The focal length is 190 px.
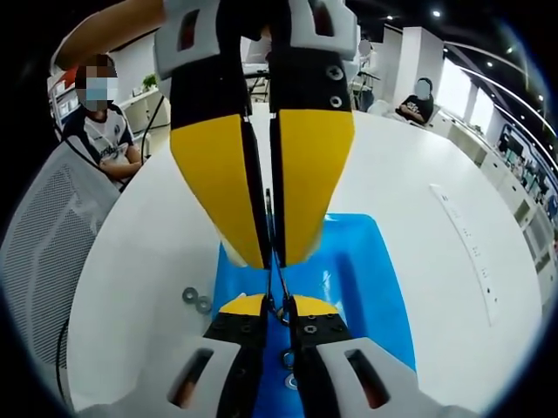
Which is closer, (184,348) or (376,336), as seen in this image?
(184,348)

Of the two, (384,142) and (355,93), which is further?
(355,93)

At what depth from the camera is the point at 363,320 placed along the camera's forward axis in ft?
0.410

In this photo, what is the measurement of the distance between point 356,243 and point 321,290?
52 mm

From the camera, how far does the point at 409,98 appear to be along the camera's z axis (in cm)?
142.8

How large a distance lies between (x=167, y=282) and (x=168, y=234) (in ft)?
0.200

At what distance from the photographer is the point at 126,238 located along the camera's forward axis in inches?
6.88

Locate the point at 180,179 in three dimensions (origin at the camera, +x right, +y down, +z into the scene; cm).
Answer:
(-15.5, -5.1, 25.6)

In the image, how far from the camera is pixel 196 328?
0.398ft

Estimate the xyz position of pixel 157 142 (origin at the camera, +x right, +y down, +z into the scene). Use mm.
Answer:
(-1719, -983, 2025)

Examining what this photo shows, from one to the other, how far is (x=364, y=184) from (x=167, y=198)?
291 millimetres

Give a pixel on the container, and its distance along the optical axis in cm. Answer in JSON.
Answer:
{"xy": [357, 287], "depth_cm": 14.4}

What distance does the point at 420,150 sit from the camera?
0.392m

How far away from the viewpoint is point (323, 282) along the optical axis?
155mm

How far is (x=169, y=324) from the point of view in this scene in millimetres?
119

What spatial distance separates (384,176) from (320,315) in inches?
11.00

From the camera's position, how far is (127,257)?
0.158 meters

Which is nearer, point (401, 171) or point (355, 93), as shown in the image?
point (401, 171)
